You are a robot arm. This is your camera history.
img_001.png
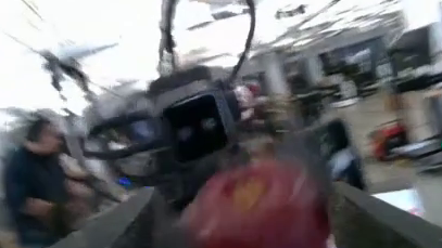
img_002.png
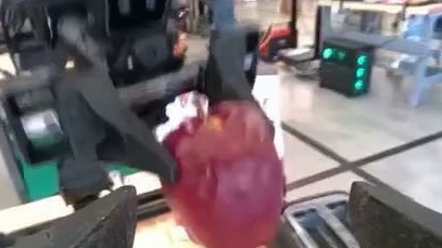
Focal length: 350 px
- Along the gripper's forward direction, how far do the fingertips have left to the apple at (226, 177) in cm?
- 5.8 cm
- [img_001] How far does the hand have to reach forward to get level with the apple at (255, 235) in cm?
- 2.8 cm
